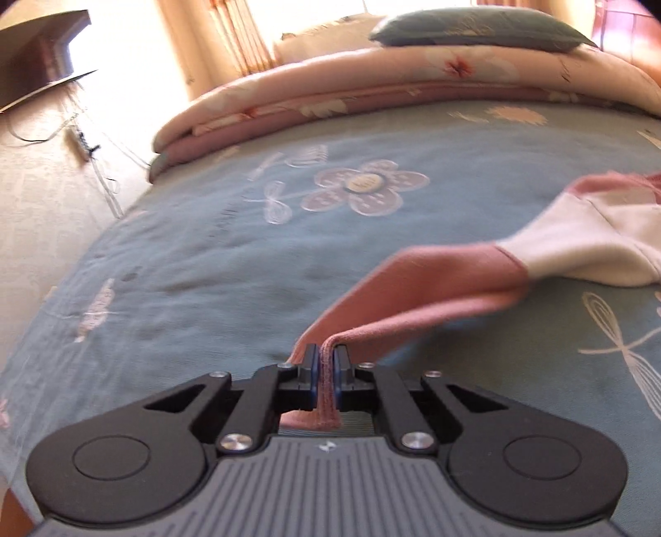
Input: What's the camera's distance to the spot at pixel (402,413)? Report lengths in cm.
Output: 7.2 cm
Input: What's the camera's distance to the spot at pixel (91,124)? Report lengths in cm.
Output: 104.9 cm
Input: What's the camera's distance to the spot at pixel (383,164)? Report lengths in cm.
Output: 45.9 cm
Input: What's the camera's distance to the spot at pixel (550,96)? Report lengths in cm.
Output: 58.6 cm
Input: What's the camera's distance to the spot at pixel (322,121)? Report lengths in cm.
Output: 76.7 cm
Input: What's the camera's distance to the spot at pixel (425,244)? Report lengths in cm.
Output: 29.8 cm
